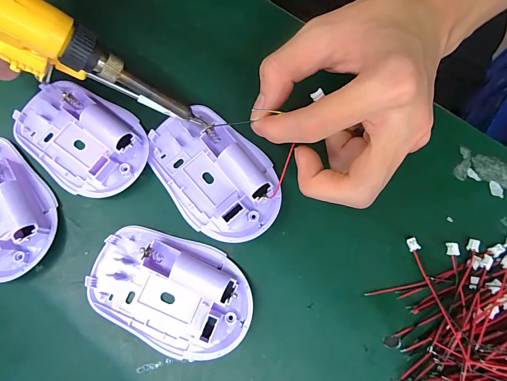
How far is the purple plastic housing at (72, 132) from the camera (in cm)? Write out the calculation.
Edge pixels: (39, 85), (135, 181)
Actual span ≈ 8.7 cm
Span in pixels = sqrt((135 - 39)^2 + (181 - 85)^2) = 136 px
Focal length ≈ 320 px
Depth = focal length * actual span / span in pixels = 320 * 8.7 / 136 = 20.5 cm
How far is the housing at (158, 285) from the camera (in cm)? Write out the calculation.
Edge pixels: (99, 252), (247, 332)
Actual span ≈ 9.6 cm
Span in pixels = sqrt((247 - 99)^2 + (332 - 252)^2) = 168 px
Depth = focal length * actual span / span in pixels = 320 * 9.6 / 168 = 18.3 cm
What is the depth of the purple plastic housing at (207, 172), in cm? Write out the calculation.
Edge pixels: (149, 165), (273, 165)
Actual span ≈ 7.7 cm
Span in pixels = 273 - 149 = 124 px
Depth = focal length * actual span / span in pixels = 320 * 7.7 / 124 = 19.9 cm
